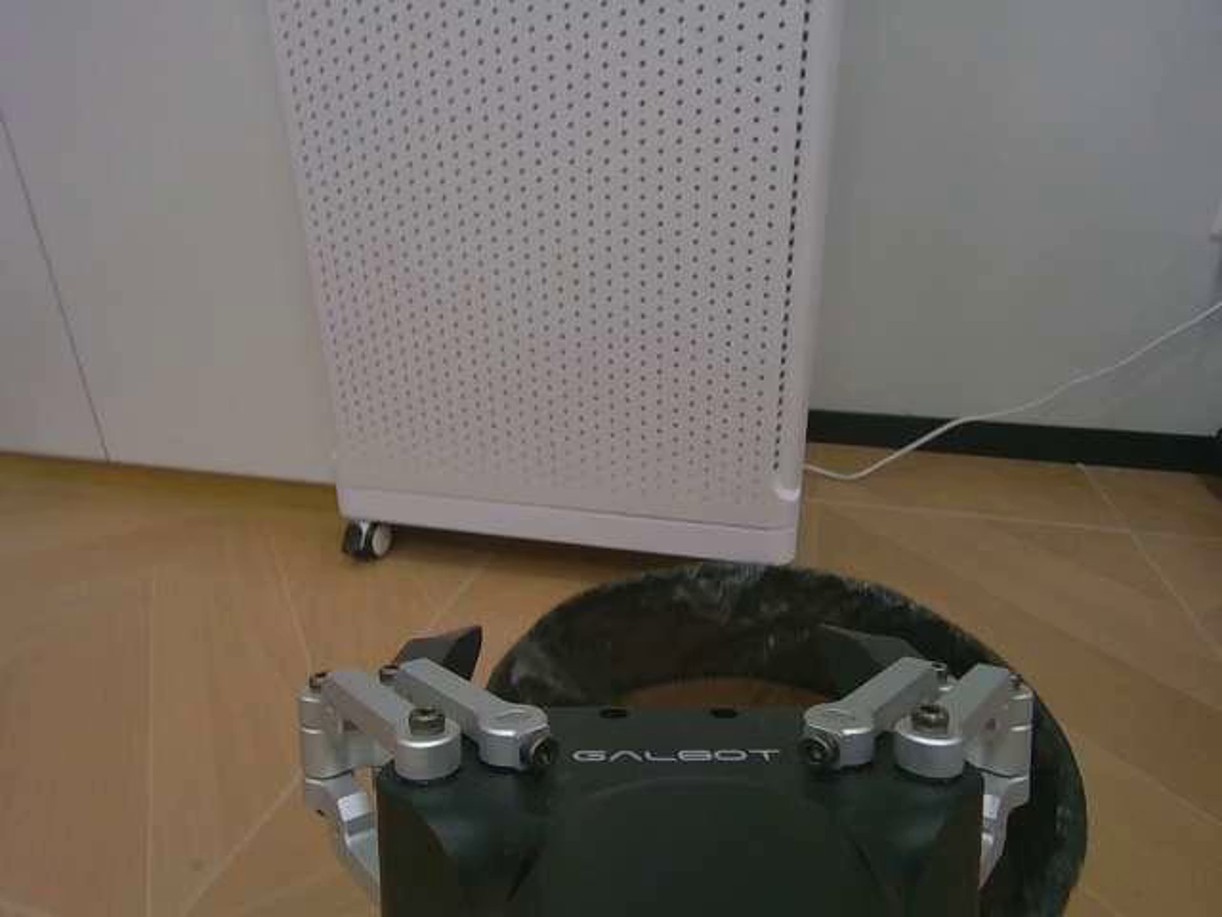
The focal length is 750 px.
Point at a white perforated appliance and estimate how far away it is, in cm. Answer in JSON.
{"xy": [562, 199], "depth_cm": 72.2}
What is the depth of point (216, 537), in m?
1.017
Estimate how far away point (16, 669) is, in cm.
76.0
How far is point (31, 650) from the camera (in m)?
0.788
